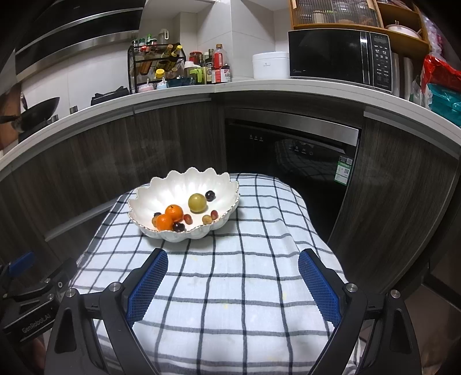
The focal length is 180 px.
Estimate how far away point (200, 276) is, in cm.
30.0
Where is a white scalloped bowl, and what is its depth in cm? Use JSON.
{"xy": [173, 189], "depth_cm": 51.9}
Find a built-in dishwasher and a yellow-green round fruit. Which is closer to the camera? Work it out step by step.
Built-in dishwasher: at (309, 154), depth: about 52.5 cm
Yellow-green round fruit: at (197, 201), depth: about 43.5 cm
Depths: 43.5 < 52.5
Answer: yellow-green round fruit
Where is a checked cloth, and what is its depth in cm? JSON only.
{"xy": [232, 306], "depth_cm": 24.5}
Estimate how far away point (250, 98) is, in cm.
61.1
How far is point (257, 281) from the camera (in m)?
0.283
